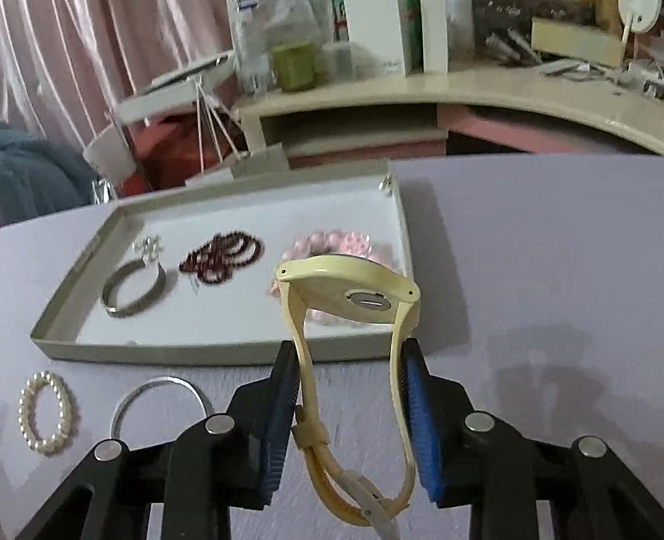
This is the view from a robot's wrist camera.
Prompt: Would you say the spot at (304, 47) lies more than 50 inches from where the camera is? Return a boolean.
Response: False

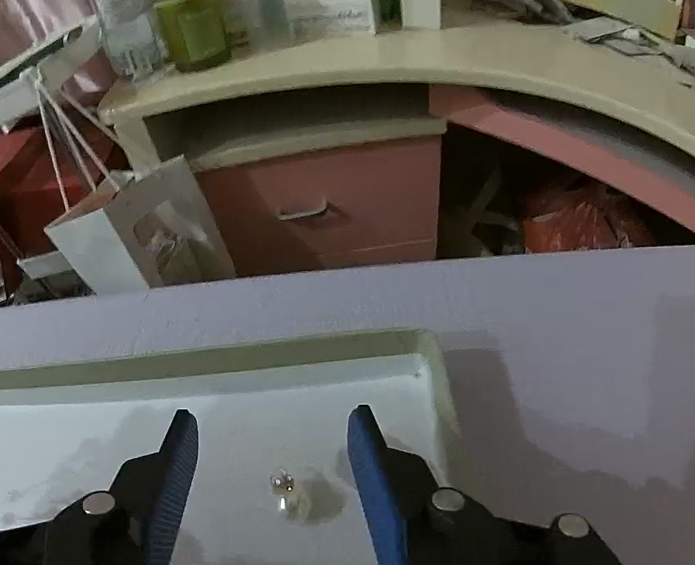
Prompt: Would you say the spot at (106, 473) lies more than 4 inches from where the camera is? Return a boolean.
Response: True

